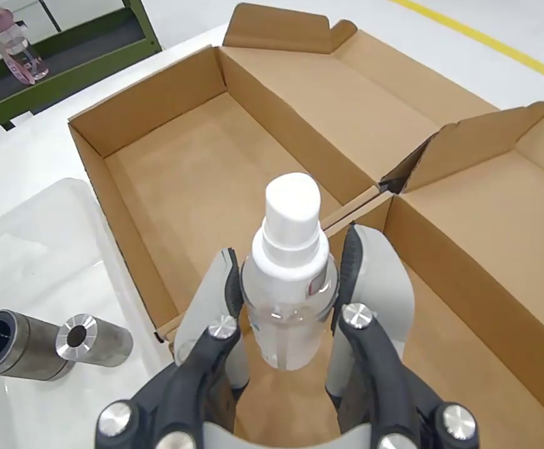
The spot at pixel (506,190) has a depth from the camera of 25.6 cm.
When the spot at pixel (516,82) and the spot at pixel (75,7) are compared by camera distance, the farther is the spot at pixel (75,7).
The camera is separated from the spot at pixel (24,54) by 98.3 cm.
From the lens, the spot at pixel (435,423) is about 6.1 cm away.
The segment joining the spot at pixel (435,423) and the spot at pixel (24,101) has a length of 119.8 cm.
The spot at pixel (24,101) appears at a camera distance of 90.7 cm.
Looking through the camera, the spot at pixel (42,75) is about 102.0 cm away.
